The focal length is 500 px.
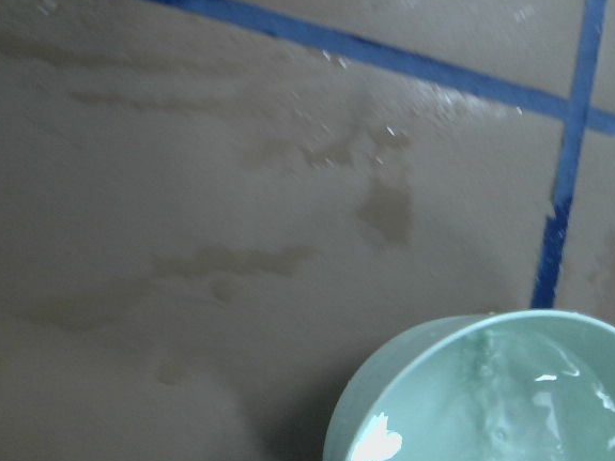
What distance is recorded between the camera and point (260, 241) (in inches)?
7.65

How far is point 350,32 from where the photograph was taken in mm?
201

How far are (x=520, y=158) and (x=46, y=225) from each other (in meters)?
0.191

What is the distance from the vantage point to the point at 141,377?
0.612 ft

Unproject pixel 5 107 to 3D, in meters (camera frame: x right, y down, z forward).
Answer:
(-0.111, -0.045, 0.180)

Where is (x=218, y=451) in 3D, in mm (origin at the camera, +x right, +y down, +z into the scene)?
(-34, 85, 191)

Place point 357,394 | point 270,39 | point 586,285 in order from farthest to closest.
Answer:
1. point 586,285
2. point 270,39
3. point 357,394

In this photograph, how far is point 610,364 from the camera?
18.4cm

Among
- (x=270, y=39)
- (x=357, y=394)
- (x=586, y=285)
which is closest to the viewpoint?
(x=357, y=394)

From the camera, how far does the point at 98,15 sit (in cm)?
18.6

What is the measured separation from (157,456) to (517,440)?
0.141m

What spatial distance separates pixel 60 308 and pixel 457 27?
0.193m

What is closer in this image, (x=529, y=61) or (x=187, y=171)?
(x=187, y=171)

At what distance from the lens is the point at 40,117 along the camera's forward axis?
182 millimetres

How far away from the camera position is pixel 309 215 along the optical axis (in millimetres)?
198

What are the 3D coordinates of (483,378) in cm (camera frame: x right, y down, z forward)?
(6.9, 5.8, 19.8)

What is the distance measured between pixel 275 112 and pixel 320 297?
75 millimetres

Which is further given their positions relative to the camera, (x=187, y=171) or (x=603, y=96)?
(x=603, y=96)

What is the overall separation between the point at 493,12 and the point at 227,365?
18.2 centimetres

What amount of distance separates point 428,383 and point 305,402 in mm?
48

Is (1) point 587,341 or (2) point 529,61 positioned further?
(2) point 529,61

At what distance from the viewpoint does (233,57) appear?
19.4 centimetres

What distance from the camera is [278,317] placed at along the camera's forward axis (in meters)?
0.195
